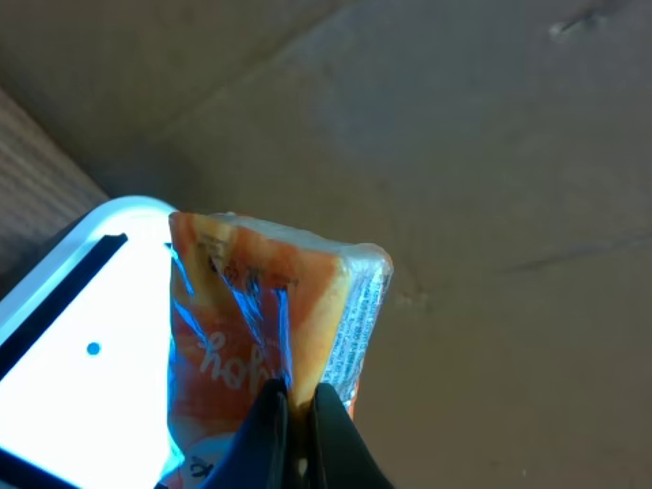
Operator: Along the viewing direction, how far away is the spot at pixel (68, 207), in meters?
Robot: It's about 0.209 m away.
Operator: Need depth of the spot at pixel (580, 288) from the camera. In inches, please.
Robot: Close to 8.3 in.
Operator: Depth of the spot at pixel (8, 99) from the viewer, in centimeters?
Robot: Approximately 19.9 cm.
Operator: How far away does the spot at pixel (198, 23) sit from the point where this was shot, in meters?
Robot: 0.177 m or so.
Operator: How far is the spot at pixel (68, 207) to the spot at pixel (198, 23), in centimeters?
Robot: approx 10.8 cm
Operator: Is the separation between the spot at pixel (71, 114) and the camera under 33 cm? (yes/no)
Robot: yes
